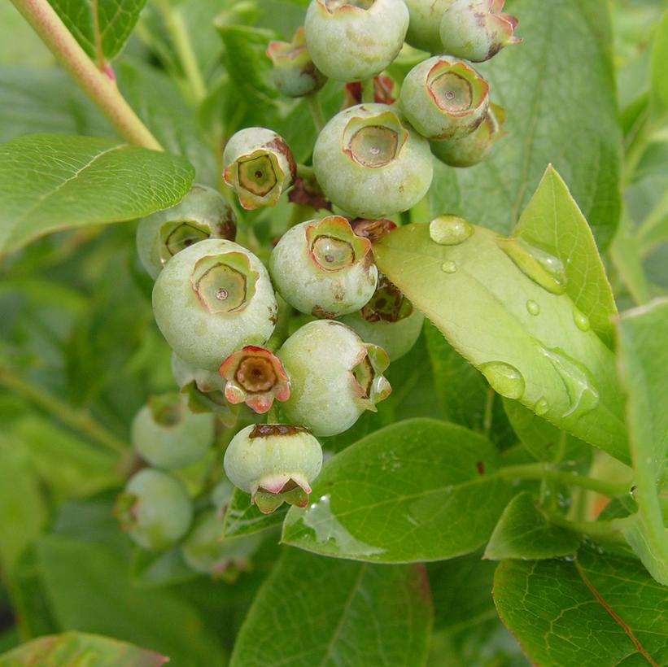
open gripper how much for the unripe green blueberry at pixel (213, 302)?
1.1 cm.
